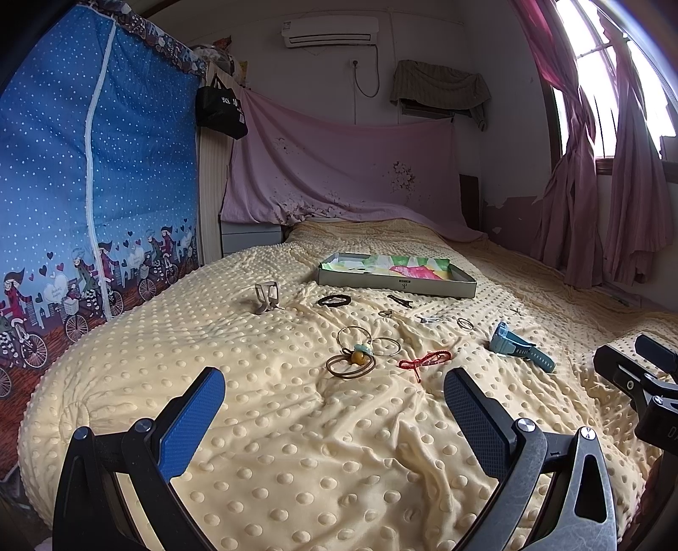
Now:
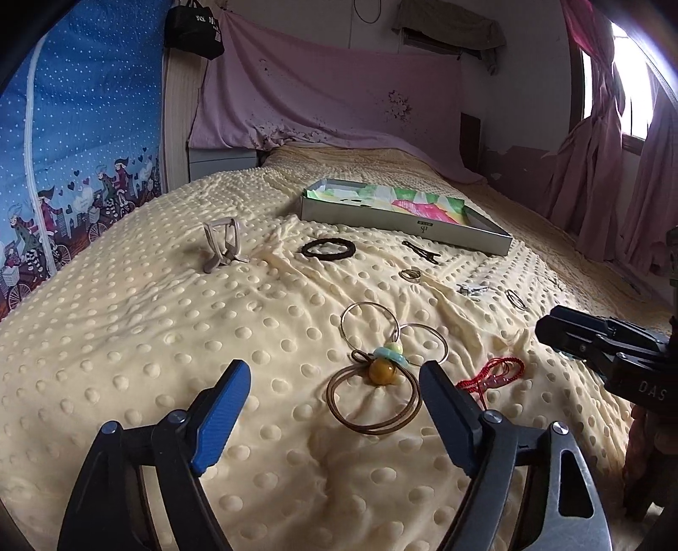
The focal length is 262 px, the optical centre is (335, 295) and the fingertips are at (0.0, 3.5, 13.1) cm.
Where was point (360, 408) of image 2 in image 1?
[343, 371]
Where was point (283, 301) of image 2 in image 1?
[305, 325]
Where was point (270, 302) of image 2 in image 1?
[299, 326]
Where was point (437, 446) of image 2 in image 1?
[379, 381]
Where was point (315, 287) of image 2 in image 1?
[324, 319]
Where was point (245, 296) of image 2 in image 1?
[284, 323]
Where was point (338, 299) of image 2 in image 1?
[336, 325]
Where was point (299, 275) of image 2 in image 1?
[315, 313]
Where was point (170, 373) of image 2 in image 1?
[246, 352]
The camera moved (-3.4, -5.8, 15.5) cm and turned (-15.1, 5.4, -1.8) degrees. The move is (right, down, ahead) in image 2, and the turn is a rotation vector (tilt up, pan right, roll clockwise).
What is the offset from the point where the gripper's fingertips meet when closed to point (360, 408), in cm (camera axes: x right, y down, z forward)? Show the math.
Match in image 1: (343, 371)
Lens distortion: small
Without the rotation = (343, 371) rotated by (15.1, -5.4, 1.8) degrees = (317, 300)
Shift in y = 300 − 408 = -108 px
Pixels from centre = 300 − 295 = 5 px
Depth = (focal length × move down − pixels from centre × move ahead) / shift = (262 × (-5.8) − 5 × 15.5) / (-108) = (-1519.6 − 77.5) / (-108) = -1597.1 / (-108) = 14.8 cm
Right of the camera ≈ 1.5 cm
Down from the camera ≈ 6.8 cm
Offset = (right, down, depth) − fingertips = (1.5, 6.8, 14.8) − (0.0, 3.5, 13.1) = (1.5, 3.3, 1.7) cm
Would closing now pinch that exact spot? no
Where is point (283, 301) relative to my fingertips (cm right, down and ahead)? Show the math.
Match in image 1: (305, 325)
Lens distortion: small
Without the rotation = (305, 325) rotated by (15.1, -5.4, 1.8) degrees = (279, 254)
Shift in y = 254 − 301 = -47 px
Pixels from centre = 254 − 295 = -41 px
Depth = (focal length × move down − pixels from centre × move ahead) / shift = (262 × (-5.8) − (-41) × 15.5) / (-47) = (-1519.6 − (-635.5)) / (-47) = -884.1 / (-47) = 18.8 cm
Right of the camera = (x − centre x) × depth / focal length = (283 − 335) × 18.8 / 262 = -3.7 cm
Down from the camera = (y − centre y) × depth / focal length = (301 − 295) × 18.8 / 262 = 0.4 cm
Offset = (right, down, depth) − fingertips = (-3.7, 0.4, 18.8) − (0.0, 3.5, 13.1) = (-3.7, -3.1, 5.7) cm
Would closing now pinch that exact spot? no
